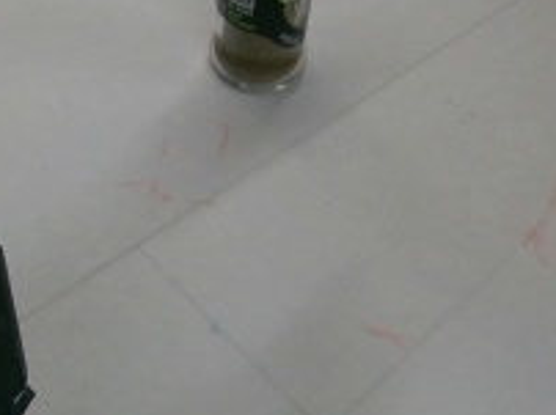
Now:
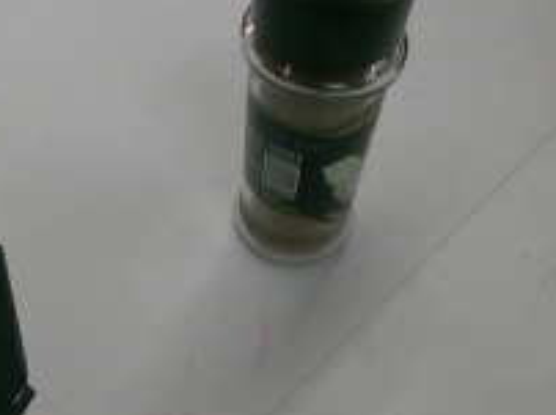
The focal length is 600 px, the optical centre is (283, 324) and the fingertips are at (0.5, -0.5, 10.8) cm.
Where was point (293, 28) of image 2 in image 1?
out of view
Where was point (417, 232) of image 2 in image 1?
[361, 78]
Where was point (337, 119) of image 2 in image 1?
out of view
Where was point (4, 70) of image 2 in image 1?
out of view
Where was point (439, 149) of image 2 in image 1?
[387, 22]
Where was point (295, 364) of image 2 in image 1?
[249, 157]
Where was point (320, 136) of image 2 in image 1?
out of view
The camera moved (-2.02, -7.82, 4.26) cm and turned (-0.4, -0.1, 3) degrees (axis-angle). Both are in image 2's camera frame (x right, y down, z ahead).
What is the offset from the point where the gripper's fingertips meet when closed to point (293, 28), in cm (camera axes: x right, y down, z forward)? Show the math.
Same point in image 1: out of view, so can't triangulate
Depth ≈ 13.6 cm
Right of the camera = (x − centre x) × depth / focal length = (293 − 283) × 13.6 / 600 = 0.2 cm
Down from the camera = (y − centre y) × depth / focal length = (28 − 324) × 13.6 / 600 = -6.7 cm
Offset = (right, down, depth) − fingertips = (0.2, -6.7, 13.6) − (0.5, -0.5, 10.8) = (-0.3, -6.2, 2.8) cm
Is that point where the fingertips would close? no
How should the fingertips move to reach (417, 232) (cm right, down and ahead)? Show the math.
Same point in image 1: (361, 78)
Lens distortion: small
Corrected for the turn = (361, 78) rotated by (0.4, 0.1, -3) degrees = (349, 69)
Disparity in y = 69 − 232 = -163 px
Pixels from centre = 69 − 324 = -255 px
Depth = (focal length × move down − pixels from centre × move ahead) / disparity = (600 × (-7.82) − (-255) × 4.26) / (-163) = (-4692 − (-1086.3)) / (-163) = -3605.7 / (-163) = 22.1 cm
Right of the camera = (x − centre x) × depth / focal length = (417 − 283) × 22.1 / 600 = 4.9 cm
Down from the camera = (y − centre y) × depth / focal length = (232 − 324) × 22.1 / 600 = -3.4 cm
Offset = (right, down, depth) − fingertips = (4.9, -3.4, 22.1) − (0.5, -0.5, 10.8) = (4.4, -2.9, 11.3) cm
Is that point where the fingertips would close? no
